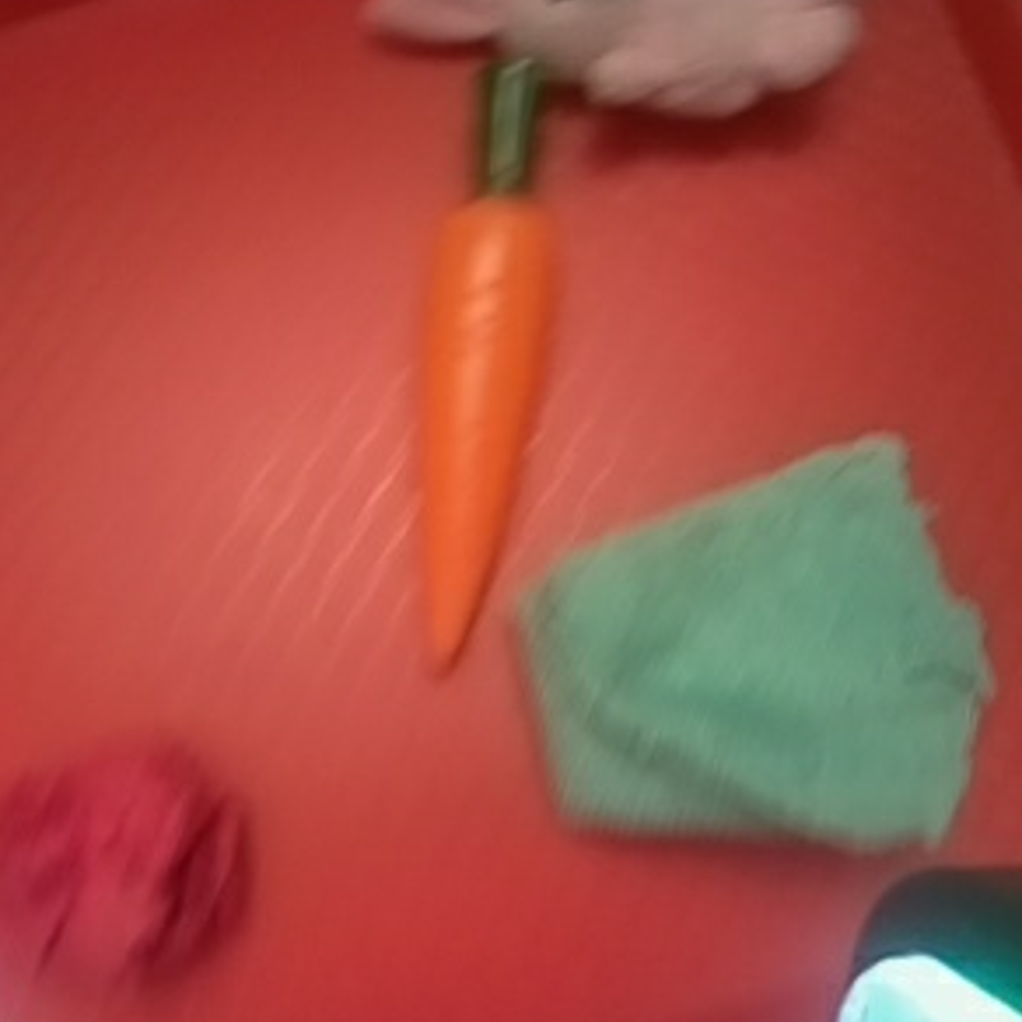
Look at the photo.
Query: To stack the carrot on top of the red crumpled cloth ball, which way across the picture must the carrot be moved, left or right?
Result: Left.
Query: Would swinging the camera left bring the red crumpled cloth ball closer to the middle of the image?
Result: Yes.
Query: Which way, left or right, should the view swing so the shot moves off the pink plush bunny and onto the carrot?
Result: Left.
